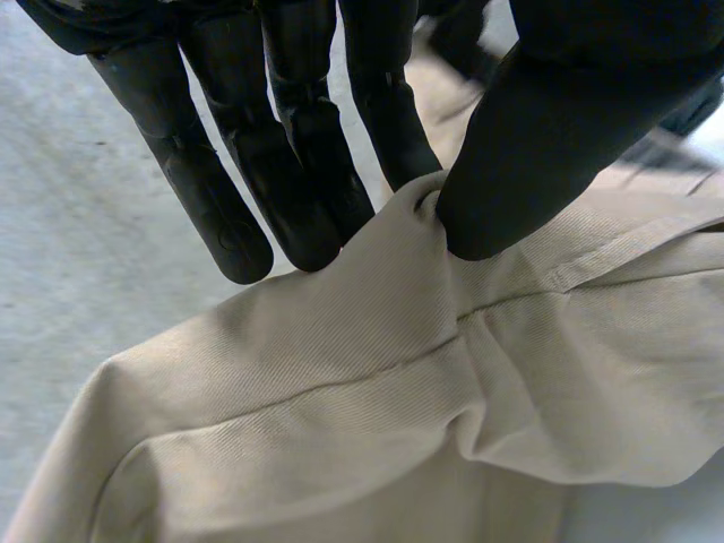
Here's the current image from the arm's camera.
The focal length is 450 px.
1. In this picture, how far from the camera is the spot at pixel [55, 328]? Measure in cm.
56 centimeters.
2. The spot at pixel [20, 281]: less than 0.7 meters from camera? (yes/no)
Yes.
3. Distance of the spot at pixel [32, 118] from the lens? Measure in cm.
57 centimeters.
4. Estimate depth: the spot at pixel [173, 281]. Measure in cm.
63 centimeters.
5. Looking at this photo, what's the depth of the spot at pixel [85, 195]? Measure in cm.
59 centimeters.
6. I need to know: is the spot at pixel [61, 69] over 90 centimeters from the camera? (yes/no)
No.
